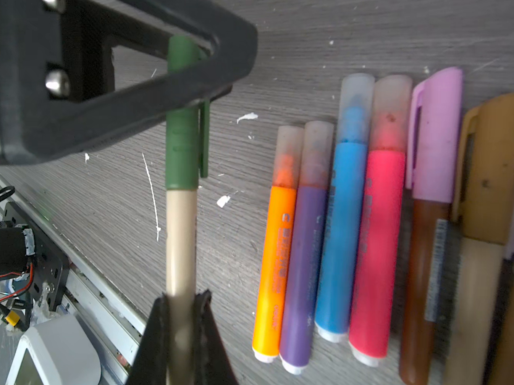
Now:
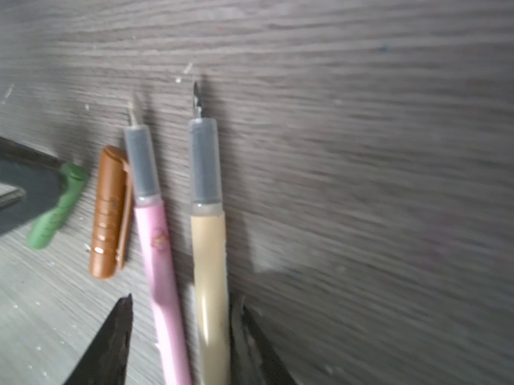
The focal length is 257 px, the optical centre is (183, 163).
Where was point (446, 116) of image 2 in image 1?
out of view
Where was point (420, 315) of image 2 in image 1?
out of view
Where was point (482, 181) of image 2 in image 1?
out of view
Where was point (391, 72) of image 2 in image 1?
out of view
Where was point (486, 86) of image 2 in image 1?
out of view
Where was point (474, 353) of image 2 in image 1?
out of view
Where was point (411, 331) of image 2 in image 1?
out of view
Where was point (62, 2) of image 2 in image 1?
out of view
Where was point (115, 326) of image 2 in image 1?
on the gripper
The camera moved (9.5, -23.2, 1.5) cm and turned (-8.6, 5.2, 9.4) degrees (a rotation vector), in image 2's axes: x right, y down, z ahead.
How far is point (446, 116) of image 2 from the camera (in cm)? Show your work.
Same point in image 1: out of view, so can't triangulate
Estimated depth ≈ 6.0 cm
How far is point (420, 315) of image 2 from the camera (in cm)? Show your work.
Same point in image 1: out of view, so can't triangulate
Estimated depth ≈ 6.5 cm
